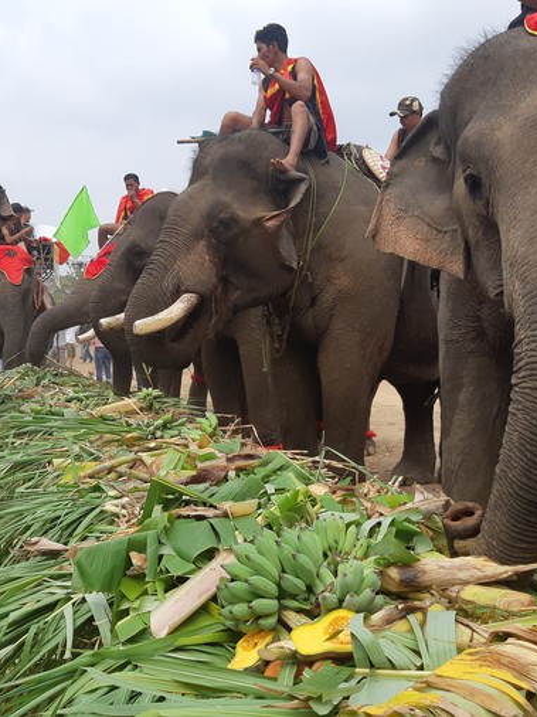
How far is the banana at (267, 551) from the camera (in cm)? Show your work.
Opposite edges: (268, 530), (276, 570)
Physical size ~ 10.3 cm
Size in pixels = sqrt((276 - 268)**2 + (570 - 530)**2) = 41 px
Focal length ~ 910 px
Depth = focal length * physical size / size in pixels = 910 * 10.3 / 41 = 228.6 cm
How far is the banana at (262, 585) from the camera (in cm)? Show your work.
Opposite edges: (246, 578), (278, 594)
Physical size ~ 8.6 cm
Size in pixels = sqrt((278 - 246)**2 + (594 - 578)**2) = 36 px
Depth = focal length * physical size / size in pixels = 910 * 8.6 / 36 = 217.4 cm
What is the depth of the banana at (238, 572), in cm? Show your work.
Opposite edges: (224, 564), (249, 577)
Physical size ~ 7.0 cm
Size in pixels = sqrt((249 - 224)**2 + (577 - 564)**2) = 28 px
Depth = focal length * physical size / size in pixels = 910 * 7.0 / 28 = 227.5 cm
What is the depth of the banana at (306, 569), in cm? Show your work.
Opposite edges: (300, 553), (310, 586)
Physical size ~ 8.6 cm
Size in pixels = sqrt((310 - 300)**2 + (586 - 553)**2) = 34 px
Depth = focal length * physical size / size in pixels = 910 * 8.6 / 34 = 230.2 cm
